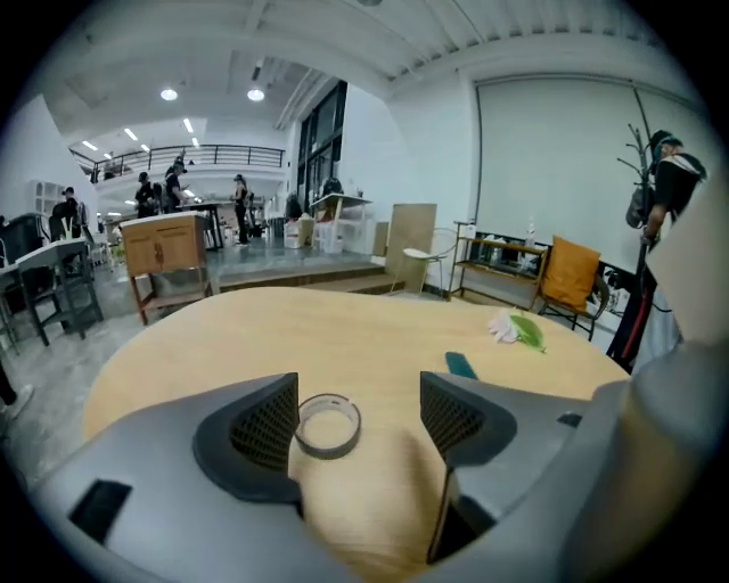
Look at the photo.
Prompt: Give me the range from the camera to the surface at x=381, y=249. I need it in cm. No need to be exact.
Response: The surface at x=381, y=249 lies at roughly 232 centimetres from the camera.

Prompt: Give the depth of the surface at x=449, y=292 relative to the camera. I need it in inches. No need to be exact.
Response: From the viewpoint of this photo, the surface at x=449, y=292 is 56 inches away.

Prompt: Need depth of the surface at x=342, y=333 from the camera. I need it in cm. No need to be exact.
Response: In camera coordinates, the surface at x=342, y=333 has a depth of 27 centimetres.

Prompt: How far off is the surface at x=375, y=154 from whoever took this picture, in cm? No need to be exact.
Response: The z-distance from the camera to the surface at x=375, y=154 is 214 centimetres.

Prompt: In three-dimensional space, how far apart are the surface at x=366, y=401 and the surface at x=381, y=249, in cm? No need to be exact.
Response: A straight line from the surface at x=366, y=401 to the surface at x=381, y=249 would be 228 centimetres long.

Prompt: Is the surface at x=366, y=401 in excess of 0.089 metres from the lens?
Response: Yes.

